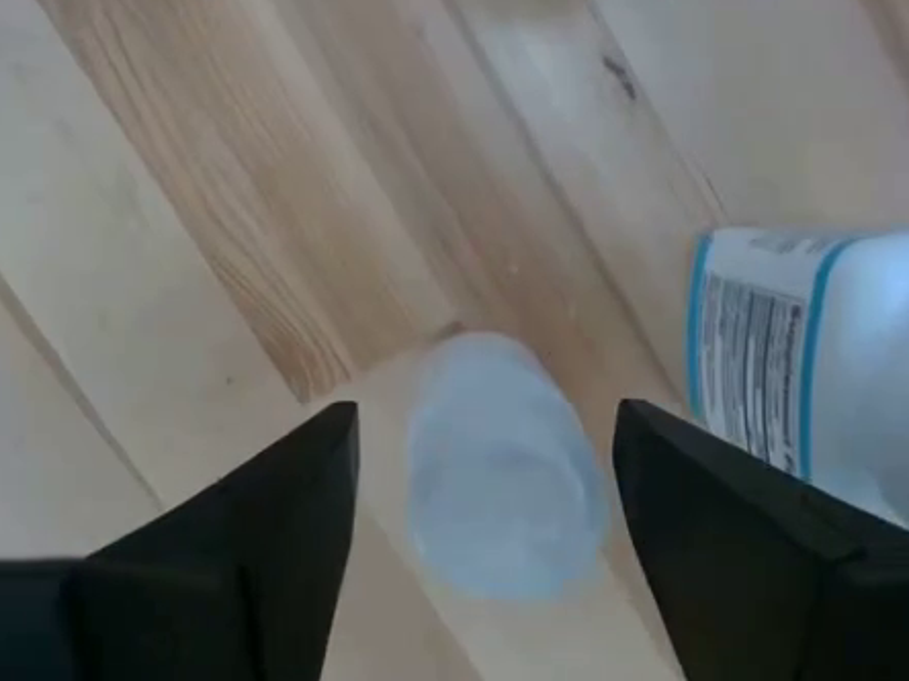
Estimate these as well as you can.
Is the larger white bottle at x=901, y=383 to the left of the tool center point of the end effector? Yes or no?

no

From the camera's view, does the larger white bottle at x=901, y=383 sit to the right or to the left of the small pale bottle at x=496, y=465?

right

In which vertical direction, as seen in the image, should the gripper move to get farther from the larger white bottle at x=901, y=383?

down

